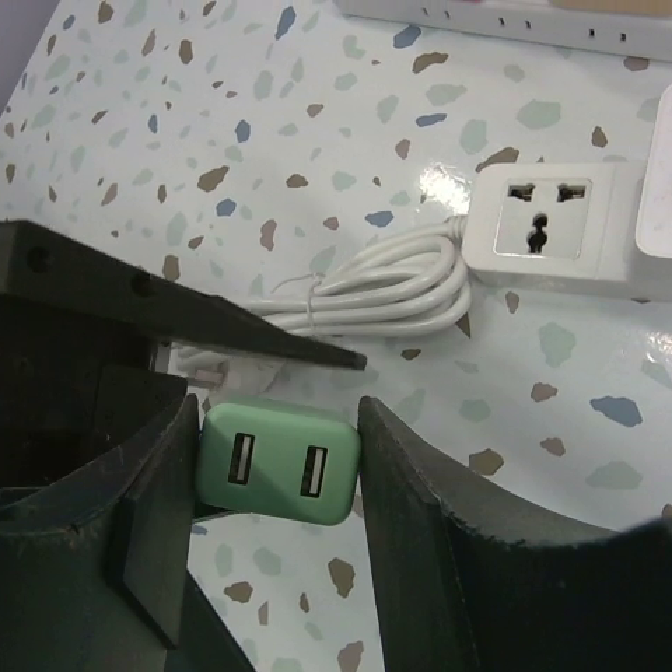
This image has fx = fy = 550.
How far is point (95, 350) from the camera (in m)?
0.172
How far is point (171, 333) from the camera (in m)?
0.176
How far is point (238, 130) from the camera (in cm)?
36.1
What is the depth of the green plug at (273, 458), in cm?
13.1
